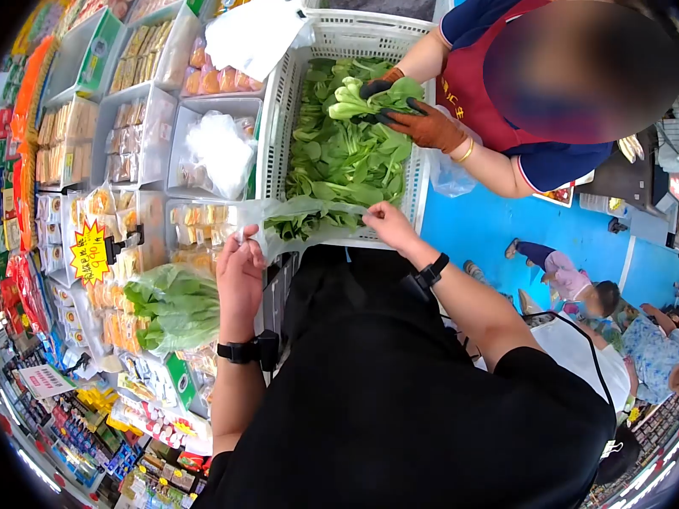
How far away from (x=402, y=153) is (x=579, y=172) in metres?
0.508

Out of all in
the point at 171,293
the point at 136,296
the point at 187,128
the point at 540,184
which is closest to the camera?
the point at 540,184

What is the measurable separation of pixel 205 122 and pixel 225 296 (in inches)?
19.48

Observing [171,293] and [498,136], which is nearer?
[498,136]

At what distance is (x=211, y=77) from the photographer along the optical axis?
0.571m

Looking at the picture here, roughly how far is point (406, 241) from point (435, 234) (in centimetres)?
116.6

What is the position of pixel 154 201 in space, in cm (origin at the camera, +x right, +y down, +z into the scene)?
(-54.9, -14.8, 61.5)

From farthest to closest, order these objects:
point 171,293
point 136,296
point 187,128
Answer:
point 187,128, point 171,293, point 136,296

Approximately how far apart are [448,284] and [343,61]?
0.739m

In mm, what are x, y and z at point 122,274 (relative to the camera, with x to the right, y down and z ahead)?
(-631, 64, 557)

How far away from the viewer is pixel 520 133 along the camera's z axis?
0.365 meters

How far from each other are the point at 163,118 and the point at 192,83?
14.1 centimetres

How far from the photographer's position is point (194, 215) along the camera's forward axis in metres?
0.710

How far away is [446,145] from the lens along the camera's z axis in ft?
1.349

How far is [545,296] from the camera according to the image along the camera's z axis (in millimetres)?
1503

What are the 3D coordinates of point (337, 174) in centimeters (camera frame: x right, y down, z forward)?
(-0.8, -24.4, 77.3)

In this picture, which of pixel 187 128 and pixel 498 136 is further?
pixel 187 128

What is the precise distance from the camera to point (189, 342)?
0.651 m

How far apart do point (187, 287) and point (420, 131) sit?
2.167 ft

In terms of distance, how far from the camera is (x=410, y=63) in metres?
0.437

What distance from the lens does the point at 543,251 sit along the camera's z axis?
1.299m

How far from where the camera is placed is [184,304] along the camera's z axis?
59.6 cm
